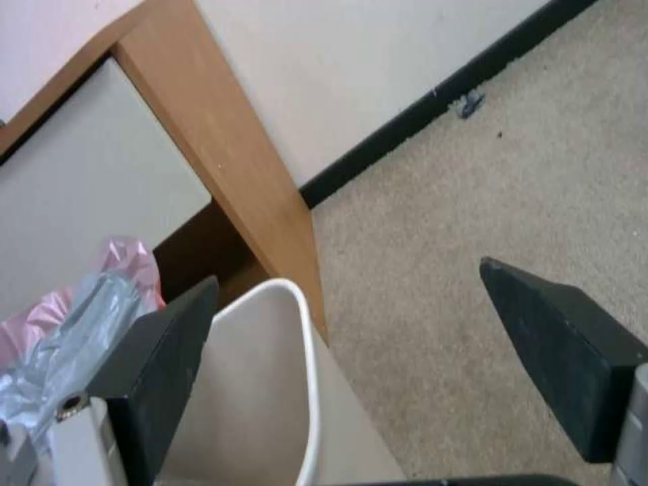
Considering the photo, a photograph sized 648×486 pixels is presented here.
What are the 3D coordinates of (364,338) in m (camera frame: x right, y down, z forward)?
(0.065, 0.117, 0.551)

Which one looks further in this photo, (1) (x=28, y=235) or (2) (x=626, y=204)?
(2) (x=626, y=204)

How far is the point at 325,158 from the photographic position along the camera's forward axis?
78.1 cm

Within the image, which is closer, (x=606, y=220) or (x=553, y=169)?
(x=606, y=220)

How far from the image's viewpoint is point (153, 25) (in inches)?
15.75

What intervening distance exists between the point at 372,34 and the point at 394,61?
6.5cm

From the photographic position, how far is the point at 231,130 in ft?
1.703

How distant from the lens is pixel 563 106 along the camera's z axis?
0.605 m

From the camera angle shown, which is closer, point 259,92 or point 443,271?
point 443,271

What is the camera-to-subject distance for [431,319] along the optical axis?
20.04 inches

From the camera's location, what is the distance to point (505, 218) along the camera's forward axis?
0.541 meters

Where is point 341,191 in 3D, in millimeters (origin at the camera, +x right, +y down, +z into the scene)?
(38, -97, 803)

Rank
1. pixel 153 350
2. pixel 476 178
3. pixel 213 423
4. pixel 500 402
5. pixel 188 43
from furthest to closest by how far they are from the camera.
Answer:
pixel 476 178 > pixel 188 43 > pixel 500 402 > pixel 213 423 > pixel 153 350

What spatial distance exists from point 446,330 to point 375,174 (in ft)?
1.191

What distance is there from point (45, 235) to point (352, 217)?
523mm

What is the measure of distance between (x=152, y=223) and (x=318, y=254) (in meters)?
0.373

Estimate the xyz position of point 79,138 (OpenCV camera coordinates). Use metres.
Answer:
(-0.259, -0.084, 0.345)

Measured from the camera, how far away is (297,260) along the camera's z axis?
23.01 inches

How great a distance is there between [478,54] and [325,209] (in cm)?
42.6

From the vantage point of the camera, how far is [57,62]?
605 mm

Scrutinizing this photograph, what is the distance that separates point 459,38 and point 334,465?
0.721 meters

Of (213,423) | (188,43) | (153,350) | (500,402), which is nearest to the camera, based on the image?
(153,350)

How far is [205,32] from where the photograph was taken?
22.86 inches
